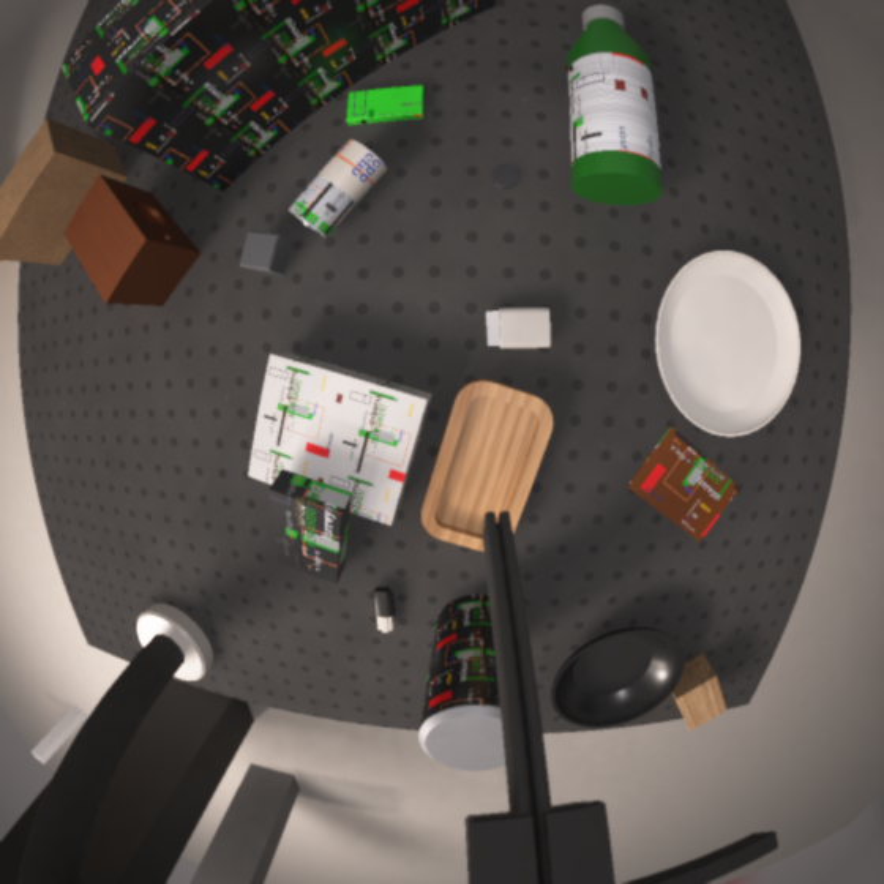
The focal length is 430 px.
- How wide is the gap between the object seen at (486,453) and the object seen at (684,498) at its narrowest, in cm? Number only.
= 7.2
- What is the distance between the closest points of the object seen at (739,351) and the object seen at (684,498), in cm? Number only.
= 1.5
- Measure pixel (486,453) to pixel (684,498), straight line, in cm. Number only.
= 15.5
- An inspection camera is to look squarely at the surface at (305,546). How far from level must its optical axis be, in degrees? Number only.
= 63
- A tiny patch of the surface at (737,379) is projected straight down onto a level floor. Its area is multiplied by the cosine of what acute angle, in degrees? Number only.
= 0
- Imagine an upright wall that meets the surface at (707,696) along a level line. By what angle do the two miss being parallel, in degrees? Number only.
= 90
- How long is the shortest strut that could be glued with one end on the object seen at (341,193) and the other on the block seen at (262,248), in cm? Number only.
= 1.5
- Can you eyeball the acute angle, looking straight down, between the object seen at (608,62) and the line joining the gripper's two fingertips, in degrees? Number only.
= 85
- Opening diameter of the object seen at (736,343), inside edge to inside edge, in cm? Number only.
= 12.8
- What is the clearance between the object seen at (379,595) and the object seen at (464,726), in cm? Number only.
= 3.3
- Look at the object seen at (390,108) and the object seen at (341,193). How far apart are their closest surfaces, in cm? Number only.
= 2.5
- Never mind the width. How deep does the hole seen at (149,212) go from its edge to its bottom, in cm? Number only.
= 0.4
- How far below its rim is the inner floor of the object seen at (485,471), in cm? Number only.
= 0.8
